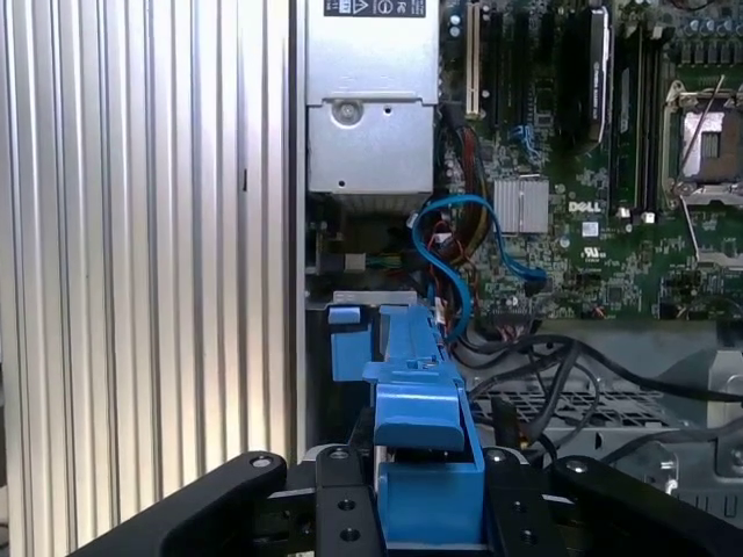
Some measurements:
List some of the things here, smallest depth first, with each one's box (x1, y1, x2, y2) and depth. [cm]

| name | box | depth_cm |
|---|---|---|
| black cable | [524, 342, 579, 443] | 20.3 |
| black cable | [600, 417, 743, 464] | 26.6 |
| black cable | [529, 434, 558, 463] | 28.6 |
| black cable | [511, 334, 743, 403] | 30.8 |
| black cable | [398, 272, 427, 299] | 32.9 |
| green motherboard | [470, 1, 743, 319] | 35.7 |
| blue cable | [510, 124, 540, 161] | 36.0 |
| black cable | [457, 331, 512, 355] | 37.4 |
| black cable | [457, 335, 572, 370] | 38.8 |

